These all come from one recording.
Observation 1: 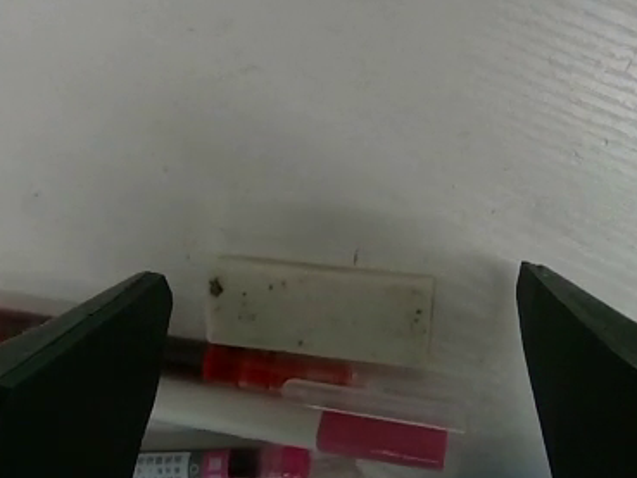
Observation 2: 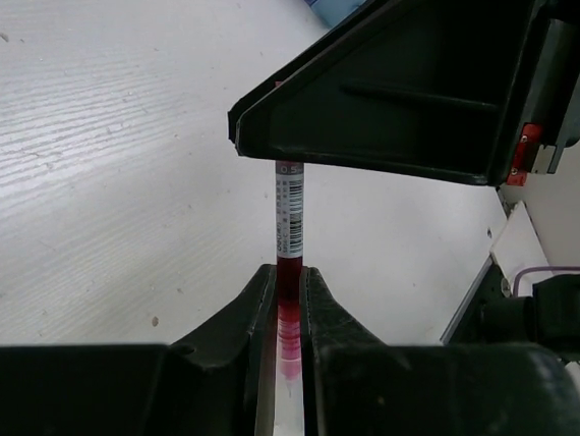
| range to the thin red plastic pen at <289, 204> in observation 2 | 14 cm. |
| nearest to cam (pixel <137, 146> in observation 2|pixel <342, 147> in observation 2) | Pixel <342, 147> in observation 2. |
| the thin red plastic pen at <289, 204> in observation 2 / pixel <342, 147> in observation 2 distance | 3 cm. |
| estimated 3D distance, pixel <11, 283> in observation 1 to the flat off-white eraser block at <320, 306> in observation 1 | 8 cm. |
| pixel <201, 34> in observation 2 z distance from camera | 32 cm. |
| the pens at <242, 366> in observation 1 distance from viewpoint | 17 cm. |
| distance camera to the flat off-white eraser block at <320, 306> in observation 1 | 16 cm. |
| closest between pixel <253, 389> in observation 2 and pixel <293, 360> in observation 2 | Pixel <253, 389> in observation 2. |
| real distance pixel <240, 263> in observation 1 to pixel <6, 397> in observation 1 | 9 cm. |
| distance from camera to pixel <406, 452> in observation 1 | 16 cm. |
